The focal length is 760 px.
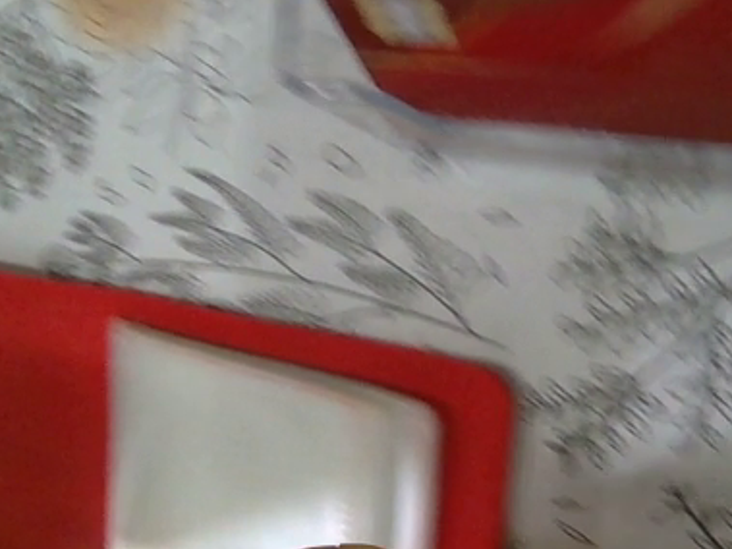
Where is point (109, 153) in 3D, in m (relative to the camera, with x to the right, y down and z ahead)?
(-0.054, -0.025, 0.157)

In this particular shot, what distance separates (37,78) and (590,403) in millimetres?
135

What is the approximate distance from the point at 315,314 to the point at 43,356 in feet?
0.238

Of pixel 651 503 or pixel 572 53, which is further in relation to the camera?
pixel 651 503

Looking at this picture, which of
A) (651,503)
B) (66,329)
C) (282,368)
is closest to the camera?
(651,503)

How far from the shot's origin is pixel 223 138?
141 millimetres

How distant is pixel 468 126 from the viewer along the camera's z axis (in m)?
0.117

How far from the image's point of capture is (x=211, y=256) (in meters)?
0.145

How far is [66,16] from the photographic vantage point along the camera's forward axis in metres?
0.160

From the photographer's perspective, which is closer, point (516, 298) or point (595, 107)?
point (595, 107)

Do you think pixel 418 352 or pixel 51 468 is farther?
pixel 51 468

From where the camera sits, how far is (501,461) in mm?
116

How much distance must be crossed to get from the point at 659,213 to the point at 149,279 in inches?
3.88

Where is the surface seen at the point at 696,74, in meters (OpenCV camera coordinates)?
(0.035, -0.021, 0.082)

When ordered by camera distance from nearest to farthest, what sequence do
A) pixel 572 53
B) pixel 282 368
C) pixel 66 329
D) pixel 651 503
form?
pixel 572 53 < pixel 651 503 < pixel 282 368 < pixel 66 329

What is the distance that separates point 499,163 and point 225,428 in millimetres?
68

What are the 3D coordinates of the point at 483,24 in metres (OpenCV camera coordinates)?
(0.013, -0.028, 0.087)

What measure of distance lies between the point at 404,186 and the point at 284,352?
0.037m

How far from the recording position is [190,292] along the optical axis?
14.9 centimetres

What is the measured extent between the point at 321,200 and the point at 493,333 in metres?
0.038

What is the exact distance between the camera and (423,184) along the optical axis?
0.121 m

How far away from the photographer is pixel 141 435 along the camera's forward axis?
0.150m

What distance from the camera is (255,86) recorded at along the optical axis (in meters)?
0.136
